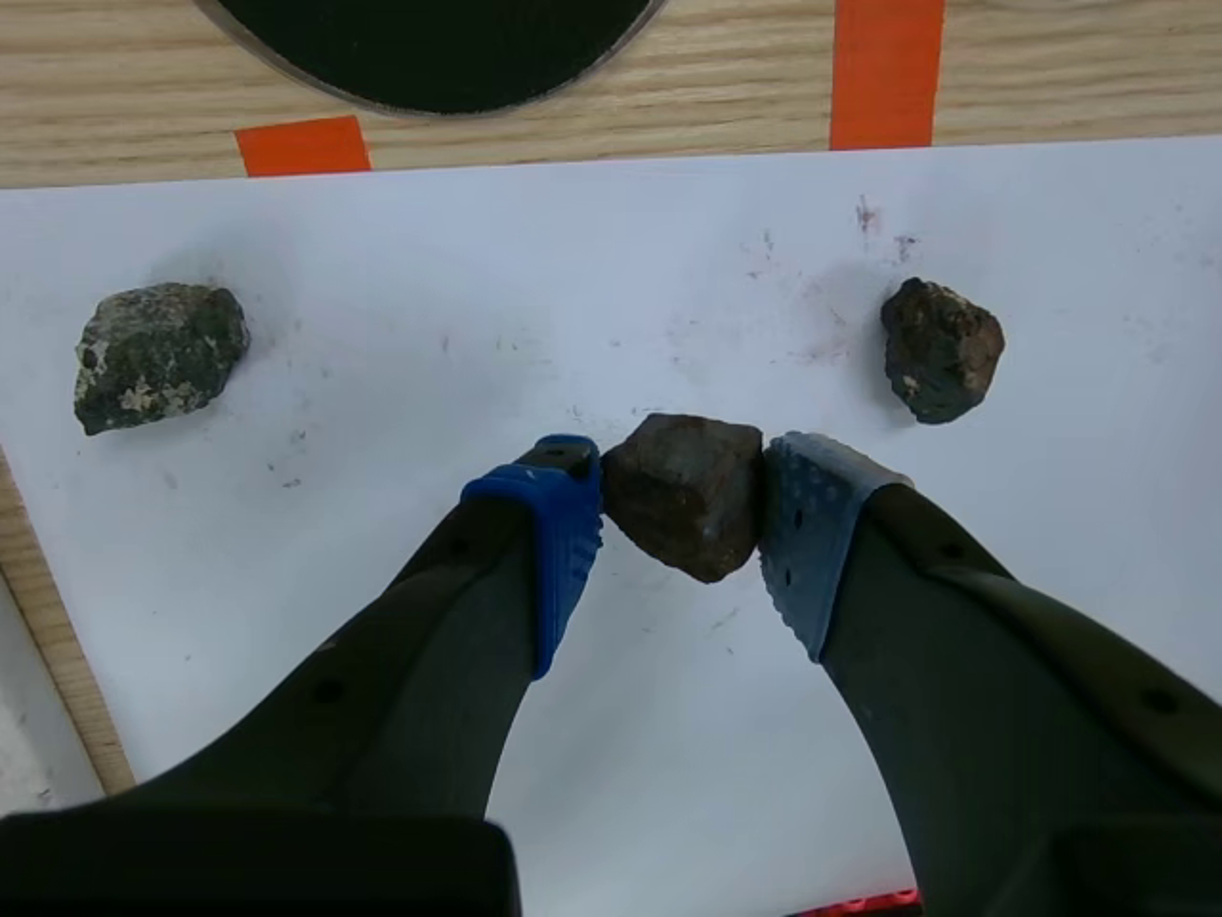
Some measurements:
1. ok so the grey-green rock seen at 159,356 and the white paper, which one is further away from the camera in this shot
The white paper.
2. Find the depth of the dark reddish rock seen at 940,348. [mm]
Approximately 134 mm.
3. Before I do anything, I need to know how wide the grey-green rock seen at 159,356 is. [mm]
Approximately 27 mm.
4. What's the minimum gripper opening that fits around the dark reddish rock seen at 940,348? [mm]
Approximately 22 mm.
